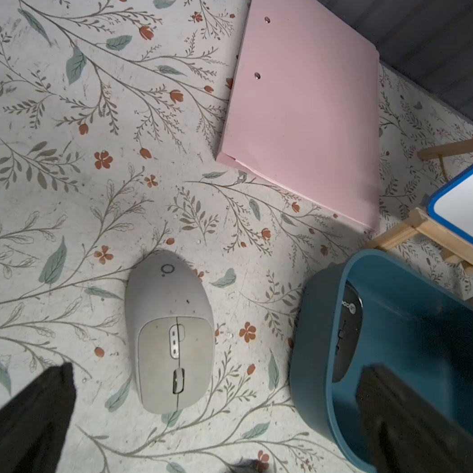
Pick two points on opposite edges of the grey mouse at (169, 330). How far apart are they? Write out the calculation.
Actual span ≈ 6.3 cm
Endpoints: (128, 336), (213, 325)
Apparent span = √((213 − 128)² + (336 − 325)²) = 86 px
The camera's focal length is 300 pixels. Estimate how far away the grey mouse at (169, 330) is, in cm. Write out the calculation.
Distance = focal length × actual span ÷ apparent span = 300 × 6.3 ÷ 86 = 22.0 cm
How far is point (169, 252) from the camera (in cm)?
26.9
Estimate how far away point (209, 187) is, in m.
0.306
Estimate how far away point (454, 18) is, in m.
0.457
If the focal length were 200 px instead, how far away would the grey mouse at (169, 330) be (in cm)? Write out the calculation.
Distance = focal length × actual span ÷ apparent span = 200 × 6.3 ÷ 86 = 14.7 cm
